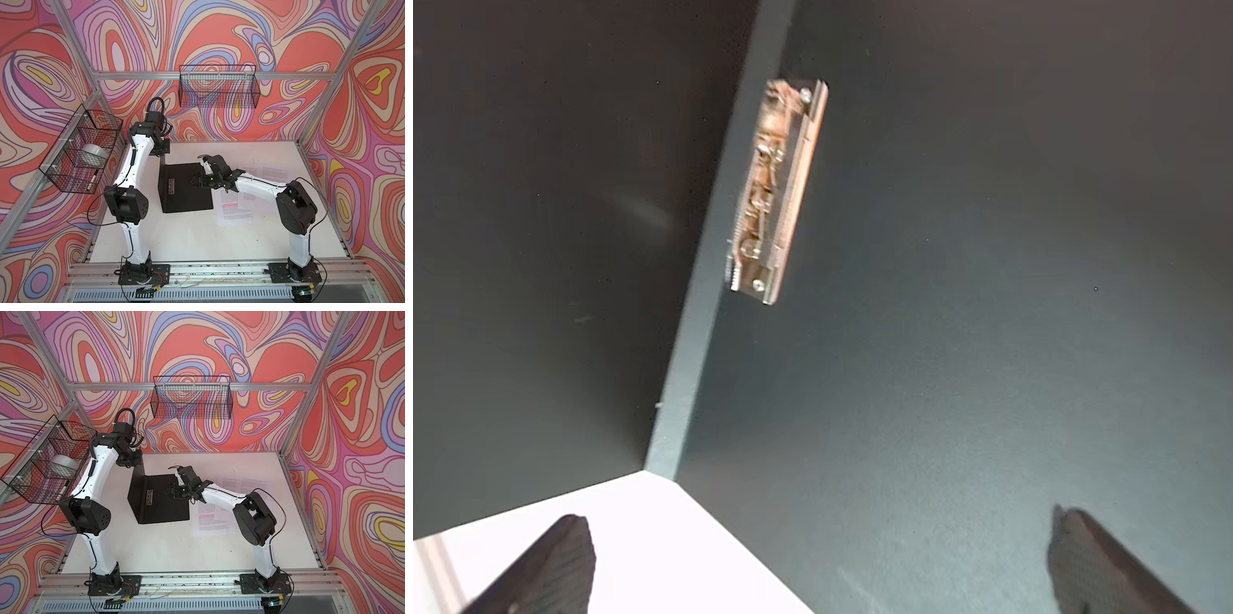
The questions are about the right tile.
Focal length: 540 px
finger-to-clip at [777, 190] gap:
18 cm
